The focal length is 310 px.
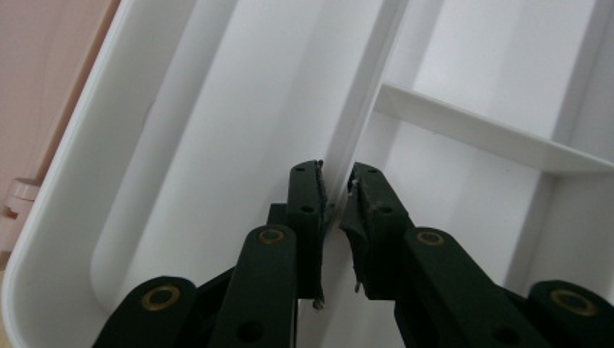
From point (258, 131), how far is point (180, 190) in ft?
0.126

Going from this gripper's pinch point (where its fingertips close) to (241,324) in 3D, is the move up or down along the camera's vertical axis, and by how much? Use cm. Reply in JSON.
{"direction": "down", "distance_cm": 1.8}

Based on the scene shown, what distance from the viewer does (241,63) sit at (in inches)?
5.13

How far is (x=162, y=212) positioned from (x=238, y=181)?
3.0 centimetres

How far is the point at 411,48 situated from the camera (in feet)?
0.427

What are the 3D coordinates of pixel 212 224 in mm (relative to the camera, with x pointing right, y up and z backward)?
(-36, -20, -122)

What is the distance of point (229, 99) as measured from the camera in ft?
0.424

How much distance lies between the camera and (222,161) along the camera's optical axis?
128 millimetres

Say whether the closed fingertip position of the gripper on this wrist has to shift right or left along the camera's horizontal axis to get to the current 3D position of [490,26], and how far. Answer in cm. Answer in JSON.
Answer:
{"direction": "right", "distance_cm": 6.7}

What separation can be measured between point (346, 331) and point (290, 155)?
0.065m

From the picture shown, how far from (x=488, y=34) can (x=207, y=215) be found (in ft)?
0.456

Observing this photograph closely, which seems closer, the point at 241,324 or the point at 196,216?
the point at 241,324

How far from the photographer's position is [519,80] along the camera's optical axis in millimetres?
129

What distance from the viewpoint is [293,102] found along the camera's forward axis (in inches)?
5.08

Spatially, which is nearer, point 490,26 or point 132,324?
point 132,324

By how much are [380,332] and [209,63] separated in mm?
112

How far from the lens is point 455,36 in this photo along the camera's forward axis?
130 mm

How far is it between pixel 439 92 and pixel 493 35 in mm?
37

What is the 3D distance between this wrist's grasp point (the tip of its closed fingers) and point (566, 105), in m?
0.099

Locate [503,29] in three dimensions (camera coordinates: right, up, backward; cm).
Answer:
(8.3, 6.0, -13.1)

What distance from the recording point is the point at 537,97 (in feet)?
0.419

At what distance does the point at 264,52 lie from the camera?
13.1 centimetres

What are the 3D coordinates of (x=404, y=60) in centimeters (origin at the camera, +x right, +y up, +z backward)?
(4.1, 4.7, -13.0)

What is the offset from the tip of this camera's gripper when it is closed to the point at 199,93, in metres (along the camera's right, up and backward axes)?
(-0.049, 0.035, -0.001)
